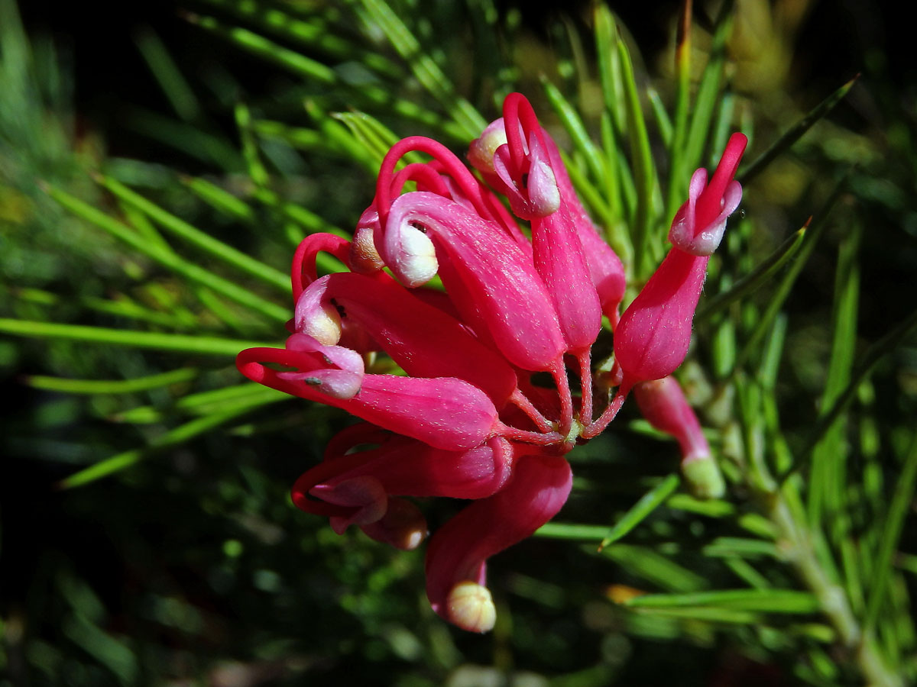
The segment joining the narrow green leaf @ (835, 382) and the cream tipped bud @ (416, 257) has a length of three centimetres.
